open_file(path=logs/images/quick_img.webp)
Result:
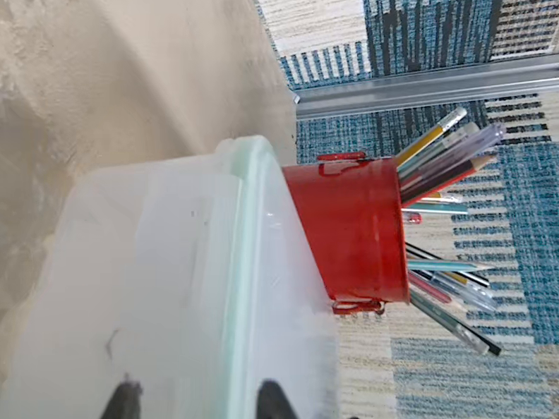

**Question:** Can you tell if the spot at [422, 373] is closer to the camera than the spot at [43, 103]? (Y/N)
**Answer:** N

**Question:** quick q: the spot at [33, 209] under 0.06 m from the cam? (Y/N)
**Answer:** N

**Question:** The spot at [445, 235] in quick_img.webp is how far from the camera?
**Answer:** 0.621 m

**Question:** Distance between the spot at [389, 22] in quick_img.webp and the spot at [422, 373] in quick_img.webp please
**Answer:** 0.373 m

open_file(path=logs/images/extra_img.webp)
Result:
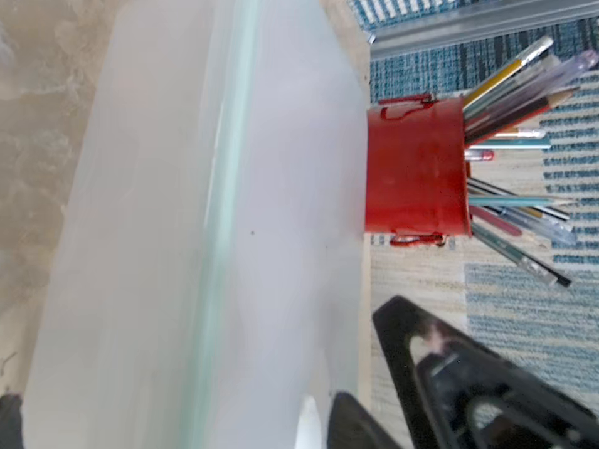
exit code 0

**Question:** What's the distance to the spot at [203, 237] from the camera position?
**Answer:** 0.107 m

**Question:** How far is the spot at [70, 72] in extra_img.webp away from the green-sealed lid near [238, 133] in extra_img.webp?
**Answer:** 0.078 m

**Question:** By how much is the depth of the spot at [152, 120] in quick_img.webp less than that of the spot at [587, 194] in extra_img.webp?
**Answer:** 0.340 m

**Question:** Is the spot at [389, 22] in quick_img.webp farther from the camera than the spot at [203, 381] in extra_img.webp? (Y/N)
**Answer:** Y

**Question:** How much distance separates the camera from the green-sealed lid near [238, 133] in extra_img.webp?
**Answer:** 0.114 m

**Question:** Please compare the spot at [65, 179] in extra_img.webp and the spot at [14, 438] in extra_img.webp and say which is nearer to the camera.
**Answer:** the spot at [14, 438] in extra_img.webp

